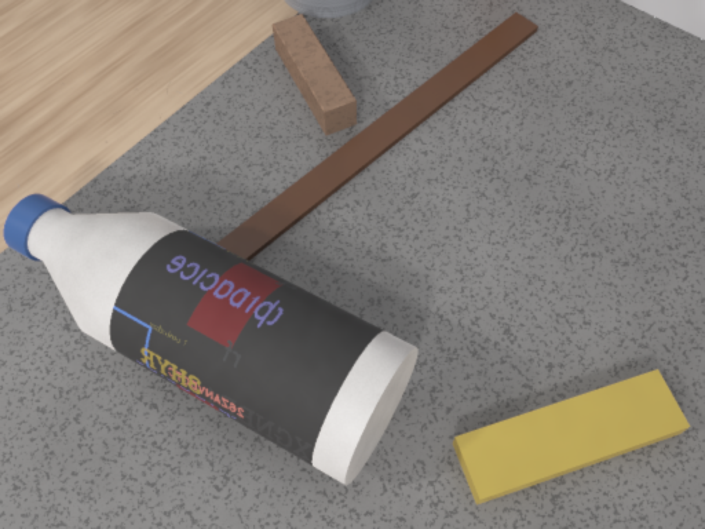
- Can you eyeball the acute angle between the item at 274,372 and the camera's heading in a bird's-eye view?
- 58°
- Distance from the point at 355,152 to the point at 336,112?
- 24 mm
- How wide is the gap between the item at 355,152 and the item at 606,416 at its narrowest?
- 137 mm
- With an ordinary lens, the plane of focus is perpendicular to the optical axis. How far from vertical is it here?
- 61°
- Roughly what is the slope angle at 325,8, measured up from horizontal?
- 78°
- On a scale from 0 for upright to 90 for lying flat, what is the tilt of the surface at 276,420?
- 31°
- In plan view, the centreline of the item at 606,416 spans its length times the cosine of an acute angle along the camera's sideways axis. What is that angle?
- 18°
